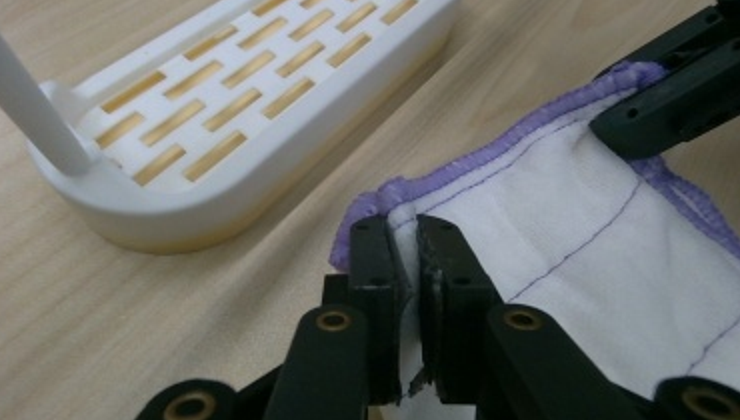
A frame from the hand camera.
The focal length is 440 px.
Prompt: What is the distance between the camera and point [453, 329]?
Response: 74 millimeters

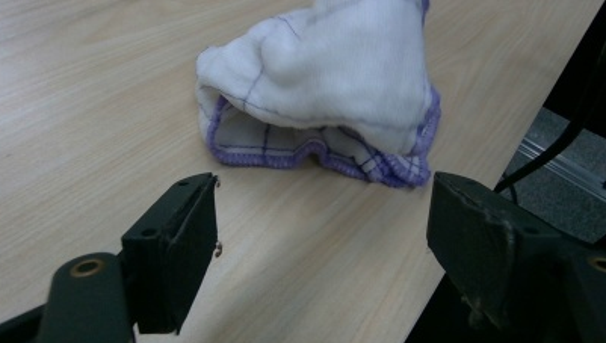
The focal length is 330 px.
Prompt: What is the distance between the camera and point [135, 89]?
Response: 186 millimeters

